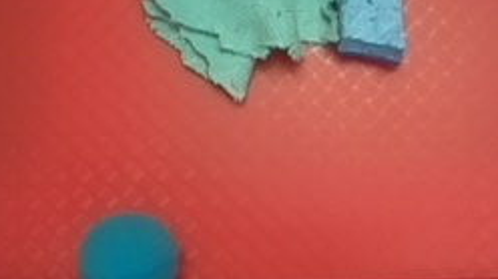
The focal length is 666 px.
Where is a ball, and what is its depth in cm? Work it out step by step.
Pixel: (129, 264)
Endpoints: (79, 264), (179, 264)
Apparent span = 179 - 79 = 100 px
Physical span: about 4.2 cm
Distance from the camera = focal length * physical span / apparent span = 666 * 4.2 / 100 = 28.0 cm
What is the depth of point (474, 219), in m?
0.30
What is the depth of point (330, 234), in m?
0.30
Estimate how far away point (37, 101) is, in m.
0.31
